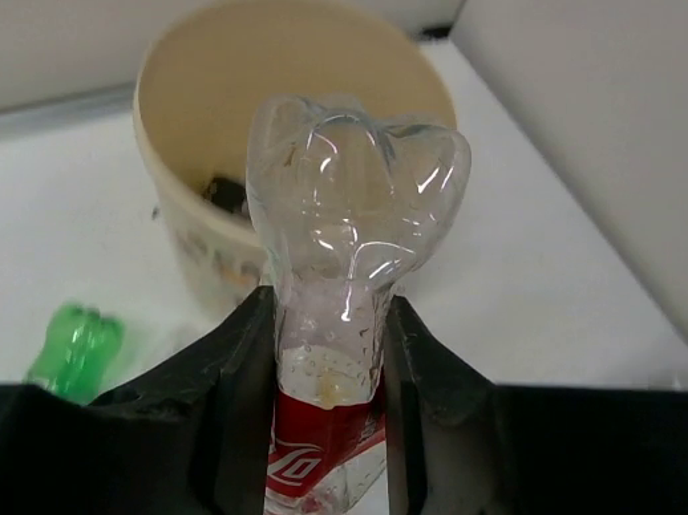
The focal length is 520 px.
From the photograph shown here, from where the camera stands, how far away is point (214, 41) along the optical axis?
0.438 meters

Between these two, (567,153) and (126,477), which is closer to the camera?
(126,477)

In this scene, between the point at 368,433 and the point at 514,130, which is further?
the point at 514,130

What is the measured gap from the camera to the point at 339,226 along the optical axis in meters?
0.137

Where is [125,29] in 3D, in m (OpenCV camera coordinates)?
(-0.245, -0.255, 0.580)

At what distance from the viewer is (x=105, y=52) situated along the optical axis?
0.593 metres

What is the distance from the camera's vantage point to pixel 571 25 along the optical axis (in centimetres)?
65.7

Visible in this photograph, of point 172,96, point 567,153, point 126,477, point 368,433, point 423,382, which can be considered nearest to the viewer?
point 126,477

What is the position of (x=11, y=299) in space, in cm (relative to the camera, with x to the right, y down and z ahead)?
(-32.0, 4.0, 50.4)

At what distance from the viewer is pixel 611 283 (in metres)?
0.670

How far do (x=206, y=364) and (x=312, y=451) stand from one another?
0.051 meters

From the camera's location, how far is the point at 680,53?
0.554 meters

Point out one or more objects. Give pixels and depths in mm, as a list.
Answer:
- green bottle (76, 348): 443 mm
- beige bin (182, 71): 412 mm
- red label (316, 438): 127 mm

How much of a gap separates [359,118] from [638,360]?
2.023 ft

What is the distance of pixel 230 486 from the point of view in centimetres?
9.2

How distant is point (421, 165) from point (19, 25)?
0.551 m

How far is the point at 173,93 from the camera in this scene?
40.4 centimetres

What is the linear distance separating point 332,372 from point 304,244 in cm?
3.4
